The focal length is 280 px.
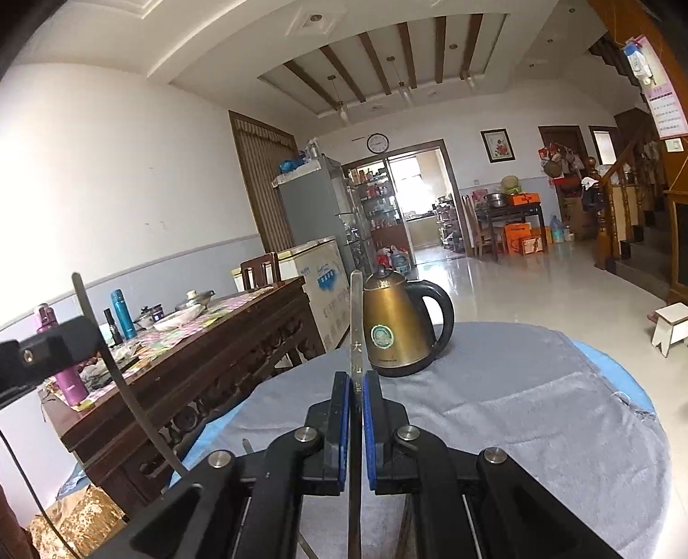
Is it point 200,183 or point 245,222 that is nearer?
point 200,183

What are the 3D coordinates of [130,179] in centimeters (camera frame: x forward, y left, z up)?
(131.6, 135.9, 67.7)

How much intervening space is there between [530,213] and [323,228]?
2960mm

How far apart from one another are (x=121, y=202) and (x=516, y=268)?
3.896 metres

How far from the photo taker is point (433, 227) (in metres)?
4.817

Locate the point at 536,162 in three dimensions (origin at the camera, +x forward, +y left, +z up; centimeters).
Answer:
(359.7, -319.9, 207.0)

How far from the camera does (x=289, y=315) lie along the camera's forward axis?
979 millimetres

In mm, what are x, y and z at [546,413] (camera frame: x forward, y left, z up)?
(307, -312, -198)

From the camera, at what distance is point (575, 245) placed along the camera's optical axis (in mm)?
3170

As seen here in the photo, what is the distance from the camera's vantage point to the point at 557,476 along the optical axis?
198 mm

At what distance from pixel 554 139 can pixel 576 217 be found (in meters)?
1.424

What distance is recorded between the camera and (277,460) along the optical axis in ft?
0.205

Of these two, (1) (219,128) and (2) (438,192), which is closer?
(1) (219,128)

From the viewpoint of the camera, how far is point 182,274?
65.75 inches

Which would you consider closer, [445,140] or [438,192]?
[445,140]

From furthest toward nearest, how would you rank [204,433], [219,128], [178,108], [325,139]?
1. [325,139]
2. [219,128]
3. [178,108]
4. [204,433]

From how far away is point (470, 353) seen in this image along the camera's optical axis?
0.564m

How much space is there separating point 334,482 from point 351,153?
4.937m

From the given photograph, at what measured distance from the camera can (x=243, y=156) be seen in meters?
2.601

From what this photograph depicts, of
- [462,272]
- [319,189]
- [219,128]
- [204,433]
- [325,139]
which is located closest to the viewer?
[204,433]

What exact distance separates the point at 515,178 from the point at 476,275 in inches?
78.20

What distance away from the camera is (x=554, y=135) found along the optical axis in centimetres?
333.5

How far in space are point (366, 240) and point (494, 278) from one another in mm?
1839
